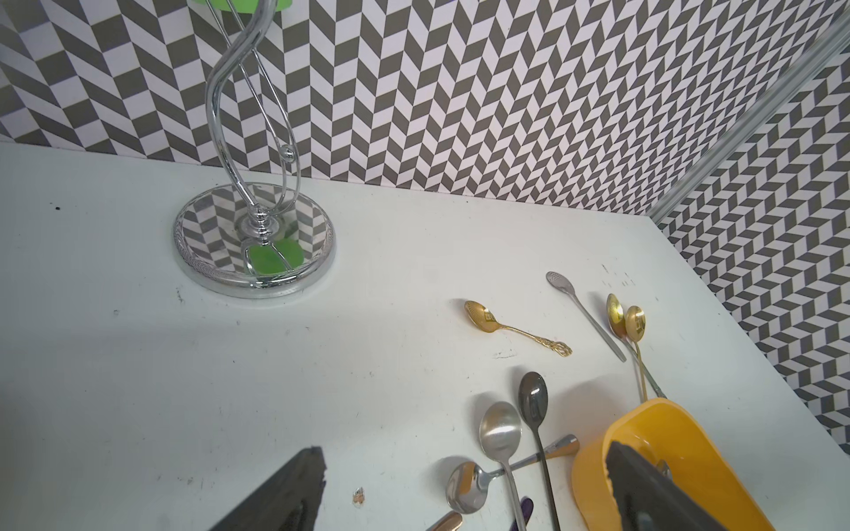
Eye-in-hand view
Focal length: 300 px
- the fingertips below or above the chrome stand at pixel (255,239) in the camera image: below
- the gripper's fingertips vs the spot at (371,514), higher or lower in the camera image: higher
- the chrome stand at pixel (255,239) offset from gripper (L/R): 0.218m left
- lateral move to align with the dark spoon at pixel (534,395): 0.091m right
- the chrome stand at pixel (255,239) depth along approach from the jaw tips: 0.253m
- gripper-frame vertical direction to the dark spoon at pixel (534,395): down
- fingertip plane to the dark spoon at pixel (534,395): 0.183m
